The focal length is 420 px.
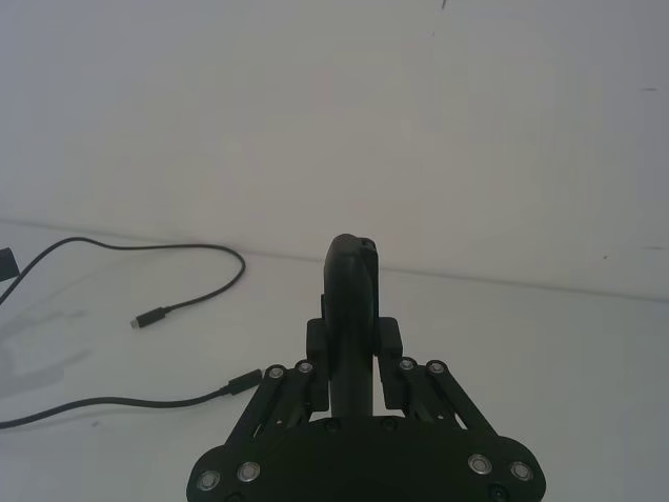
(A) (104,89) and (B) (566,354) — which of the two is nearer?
(B) (566,354)

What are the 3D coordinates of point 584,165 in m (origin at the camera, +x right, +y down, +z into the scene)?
(0.289, -0.099, 0.473)

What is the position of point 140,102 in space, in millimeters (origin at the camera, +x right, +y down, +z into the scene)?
(-259, -198, 549)

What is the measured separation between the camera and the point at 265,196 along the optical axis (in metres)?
0.582

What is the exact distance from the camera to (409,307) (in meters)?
0.512

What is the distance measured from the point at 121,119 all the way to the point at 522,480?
0.625 meters

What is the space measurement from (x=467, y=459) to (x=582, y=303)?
0.522 meters

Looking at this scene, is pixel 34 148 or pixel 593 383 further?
pixel 34 148

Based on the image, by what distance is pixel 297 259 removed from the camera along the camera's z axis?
0.611 metres

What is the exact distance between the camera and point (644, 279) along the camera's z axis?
531mm

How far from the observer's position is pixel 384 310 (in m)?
0.502

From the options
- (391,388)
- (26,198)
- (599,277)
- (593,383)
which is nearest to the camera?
(391,388)

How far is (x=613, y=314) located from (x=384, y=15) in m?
0.455

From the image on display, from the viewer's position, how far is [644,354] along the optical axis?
18.06 inches

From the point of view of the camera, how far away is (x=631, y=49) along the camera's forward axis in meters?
0.412

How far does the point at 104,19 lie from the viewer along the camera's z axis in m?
0.506

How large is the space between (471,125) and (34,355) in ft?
1.773
